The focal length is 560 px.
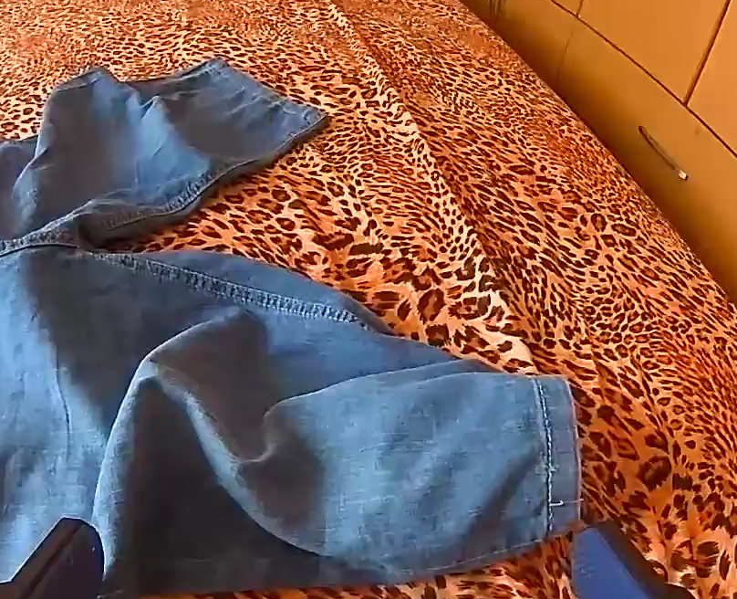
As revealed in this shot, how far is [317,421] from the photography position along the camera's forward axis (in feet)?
0.871

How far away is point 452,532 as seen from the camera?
23.1cm

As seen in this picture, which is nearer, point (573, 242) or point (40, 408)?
point (40, 408)

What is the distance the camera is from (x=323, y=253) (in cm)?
40.1

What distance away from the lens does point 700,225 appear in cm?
76.3

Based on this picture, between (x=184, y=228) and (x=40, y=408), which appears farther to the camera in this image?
(x=184, y=228)

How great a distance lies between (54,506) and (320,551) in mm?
132

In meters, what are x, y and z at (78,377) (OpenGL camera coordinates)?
(-0.151, -0.039, -0.264)

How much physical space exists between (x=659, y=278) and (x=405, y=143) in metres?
0.277

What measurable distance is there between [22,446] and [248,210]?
24.9 centimetres

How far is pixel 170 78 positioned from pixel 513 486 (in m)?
0.564

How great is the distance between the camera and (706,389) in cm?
37.0

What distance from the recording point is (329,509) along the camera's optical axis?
239 millimetres

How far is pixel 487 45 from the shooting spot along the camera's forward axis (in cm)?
87.6

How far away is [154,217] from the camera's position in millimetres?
391

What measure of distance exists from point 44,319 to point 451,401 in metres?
0.226

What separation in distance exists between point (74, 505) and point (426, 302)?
0.848 feet

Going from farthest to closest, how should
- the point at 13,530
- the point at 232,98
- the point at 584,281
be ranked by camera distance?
the point at 232,98 → the point at 584,281 → the point at 13,530

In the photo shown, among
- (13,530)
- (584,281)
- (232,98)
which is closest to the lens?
(13,530)

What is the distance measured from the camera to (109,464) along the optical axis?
219mm

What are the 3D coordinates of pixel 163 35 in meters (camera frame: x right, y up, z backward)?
(-0.282, 0.382, -0.697)

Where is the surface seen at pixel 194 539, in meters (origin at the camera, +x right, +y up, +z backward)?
(-0.080, -0.110, -0.235)
